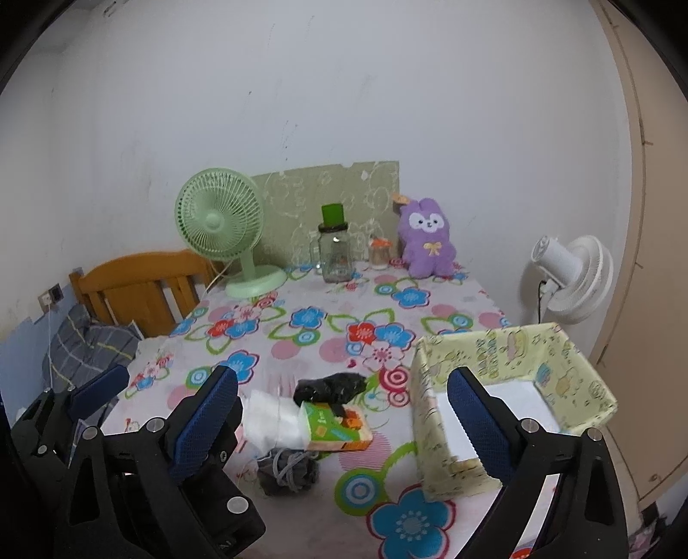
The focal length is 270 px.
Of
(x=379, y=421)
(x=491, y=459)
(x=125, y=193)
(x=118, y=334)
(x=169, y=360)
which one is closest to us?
(x=491, y=459)

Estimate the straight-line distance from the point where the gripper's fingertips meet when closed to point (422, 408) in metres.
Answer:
0.133

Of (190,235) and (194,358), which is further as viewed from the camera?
(190,235)

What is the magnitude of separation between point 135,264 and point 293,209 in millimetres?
643

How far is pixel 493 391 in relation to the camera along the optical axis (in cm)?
28.5

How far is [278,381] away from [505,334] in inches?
12.38

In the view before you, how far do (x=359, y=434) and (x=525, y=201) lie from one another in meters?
0.813

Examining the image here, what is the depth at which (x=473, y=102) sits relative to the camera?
0.530 m

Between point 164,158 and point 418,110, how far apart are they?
2.538ft

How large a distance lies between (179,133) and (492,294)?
114.4 centimetres

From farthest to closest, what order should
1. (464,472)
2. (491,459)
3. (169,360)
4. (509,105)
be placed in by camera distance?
(509,105) → (169,360) → (464,472) → (491,459)

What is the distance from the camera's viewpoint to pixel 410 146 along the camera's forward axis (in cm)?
61.4

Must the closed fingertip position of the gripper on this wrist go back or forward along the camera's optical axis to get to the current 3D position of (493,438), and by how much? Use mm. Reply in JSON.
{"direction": "back", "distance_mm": 59}

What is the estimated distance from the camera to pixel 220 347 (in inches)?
17.90

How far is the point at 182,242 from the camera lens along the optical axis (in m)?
0.753

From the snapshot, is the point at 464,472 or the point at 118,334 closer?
the point at 464,472

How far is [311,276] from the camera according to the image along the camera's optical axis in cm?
70.4

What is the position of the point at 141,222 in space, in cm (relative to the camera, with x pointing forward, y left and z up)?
(71.4, 71.0, 25.6)

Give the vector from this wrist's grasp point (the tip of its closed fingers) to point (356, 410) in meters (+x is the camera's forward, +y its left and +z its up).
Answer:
(0.157, -0.016, -0.097)

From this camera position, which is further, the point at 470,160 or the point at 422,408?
the point at 470,160

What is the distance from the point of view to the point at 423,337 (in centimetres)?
27.1

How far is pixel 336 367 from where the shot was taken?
0.389 m

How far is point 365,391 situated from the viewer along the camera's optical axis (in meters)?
0.341

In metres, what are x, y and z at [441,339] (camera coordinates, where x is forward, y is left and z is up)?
(0.269, -0.107, -0.048)

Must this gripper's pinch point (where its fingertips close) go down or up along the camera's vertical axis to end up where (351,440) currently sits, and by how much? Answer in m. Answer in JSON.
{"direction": "down", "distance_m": 0.114}

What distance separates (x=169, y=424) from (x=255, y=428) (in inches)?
7.81

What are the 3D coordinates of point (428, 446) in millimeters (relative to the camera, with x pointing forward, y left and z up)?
(182, -71, -123)
